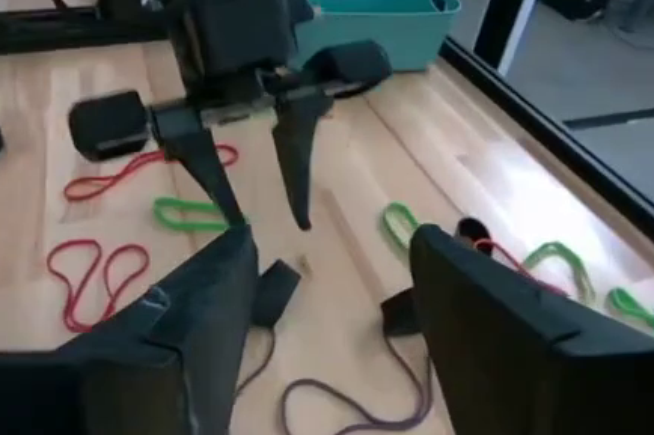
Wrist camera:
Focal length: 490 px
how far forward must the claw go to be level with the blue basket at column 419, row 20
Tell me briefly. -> 17.1 inches from the fingertips.
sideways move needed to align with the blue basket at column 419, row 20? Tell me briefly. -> Around 4.7 inches right.
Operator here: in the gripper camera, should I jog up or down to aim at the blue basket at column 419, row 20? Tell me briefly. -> Up, in its own frame.
